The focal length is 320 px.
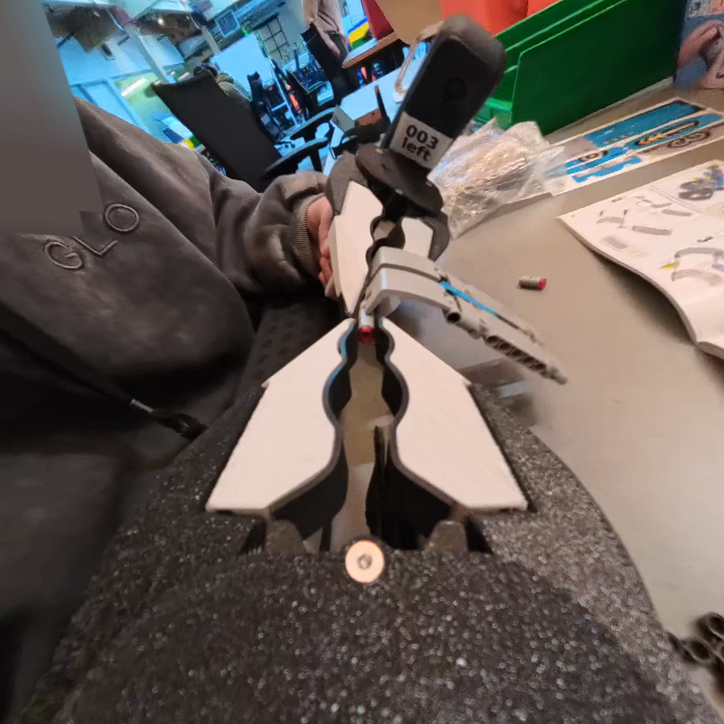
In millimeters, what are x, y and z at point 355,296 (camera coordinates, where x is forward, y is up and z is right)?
(163, 34, -3)

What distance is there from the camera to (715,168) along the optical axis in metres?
0.260

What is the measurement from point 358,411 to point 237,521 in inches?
7.46

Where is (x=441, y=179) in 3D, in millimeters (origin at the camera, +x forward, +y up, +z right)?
(362, 210, 92)

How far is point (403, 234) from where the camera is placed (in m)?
0.201

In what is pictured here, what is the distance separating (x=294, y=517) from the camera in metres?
0.068

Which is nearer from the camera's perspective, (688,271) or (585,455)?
(585,455)

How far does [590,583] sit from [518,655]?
0.064ft

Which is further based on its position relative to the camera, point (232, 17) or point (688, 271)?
point (232, 17)

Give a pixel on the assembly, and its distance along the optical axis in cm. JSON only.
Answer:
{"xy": [434, 290], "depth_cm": 15.4}

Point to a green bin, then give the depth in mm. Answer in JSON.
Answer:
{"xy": [588, 74], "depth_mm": 382}

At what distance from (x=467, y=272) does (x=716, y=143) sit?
0.250 meters

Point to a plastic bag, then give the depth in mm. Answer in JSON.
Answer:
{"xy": [492, 170], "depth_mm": 332}

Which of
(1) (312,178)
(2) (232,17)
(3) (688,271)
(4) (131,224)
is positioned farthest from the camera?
(2) (232,17)

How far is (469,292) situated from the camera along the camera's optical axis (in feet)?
0.577

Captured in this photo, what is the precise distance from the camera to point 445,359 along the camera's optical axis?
25.0cm

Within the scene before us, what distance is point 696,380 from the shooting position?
0.559 feet

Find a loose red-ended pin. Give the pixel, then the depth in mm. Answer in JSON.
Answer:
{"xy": [532, 283], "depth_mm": 256}

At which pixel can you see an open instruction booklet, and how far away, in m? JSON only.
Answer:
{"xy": [671, 261], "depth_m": 0.203}

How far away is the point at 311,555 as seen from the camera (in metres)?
0.054

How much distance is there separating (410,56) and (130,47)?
635.7cm

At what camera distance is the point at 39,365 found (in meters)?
0.199
